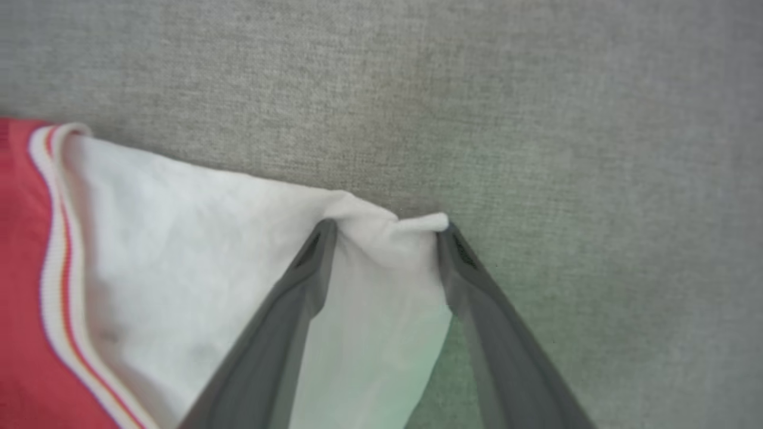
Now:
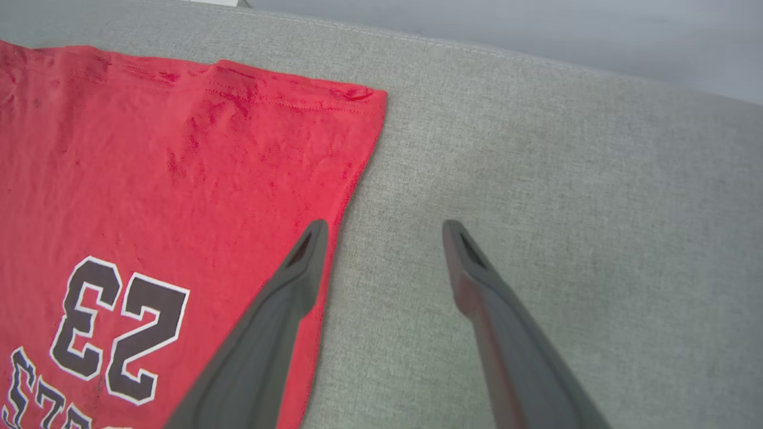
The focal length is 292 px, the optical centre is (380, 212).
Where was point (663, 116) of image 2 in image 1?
out of view
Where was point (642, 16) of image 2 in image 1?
out of view
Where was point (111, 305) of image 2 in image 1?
out of view
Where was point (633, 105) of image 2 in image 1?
out of view
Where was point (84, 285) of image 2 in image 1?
out of view
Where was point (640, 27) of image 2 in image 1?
out of view
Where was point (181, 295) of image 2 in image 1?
out of view
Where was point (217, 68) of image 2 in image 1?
out of view
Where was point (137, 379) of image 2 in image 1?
out of view
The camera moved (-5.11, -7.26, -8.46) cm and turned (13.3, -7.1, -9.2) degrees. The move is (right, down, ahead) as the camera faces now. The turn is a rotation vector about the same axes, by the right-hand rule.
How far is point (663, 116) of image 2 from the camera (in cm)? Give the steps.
In image 1: out of view, so can't triangulate
Depth ≈ 19.3 cm
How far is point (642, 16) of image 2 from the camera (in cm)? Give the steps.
In image 1: out of view, so can't triangulate
Depth ≈ 27.6 cm
